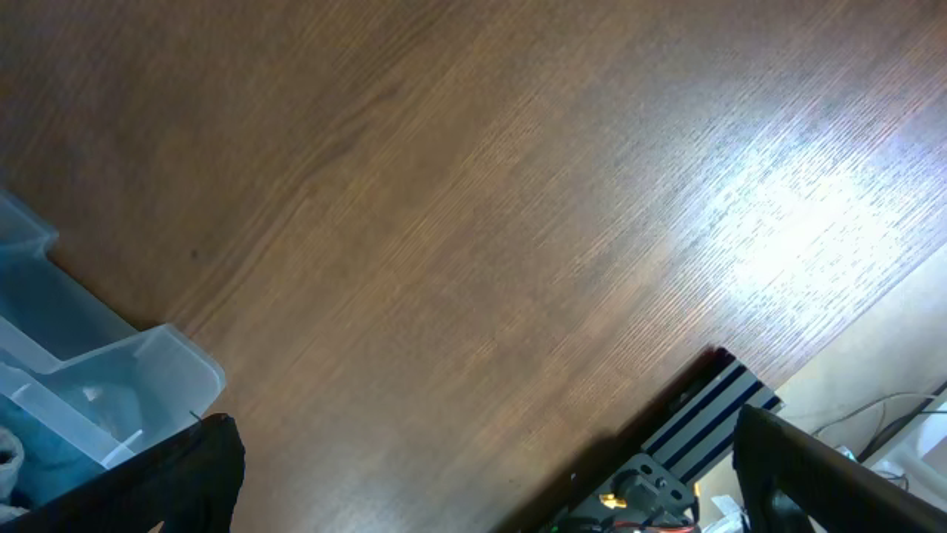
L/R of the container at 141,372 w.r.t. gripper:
Left.
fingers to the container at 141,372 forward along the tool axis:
8.7 in.
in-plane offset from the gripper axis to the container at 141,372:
9.8 in left, then 6.0 in down.
